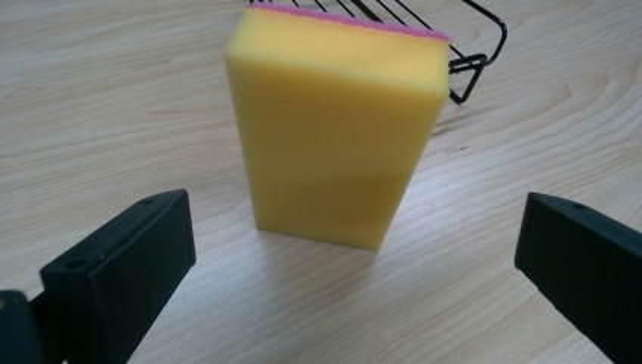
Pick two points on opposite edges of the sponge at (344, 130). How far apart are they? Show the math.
Physical size ≈ 6.8 cm
Edges: (235, 111), (424, 144)
Size in pixels = √((424 − 235)² + (144 − 111)²) = 192 px
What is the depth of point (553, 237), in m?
0.080
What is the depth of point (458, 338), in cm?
15.9
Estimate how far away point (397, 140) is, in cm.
11.5
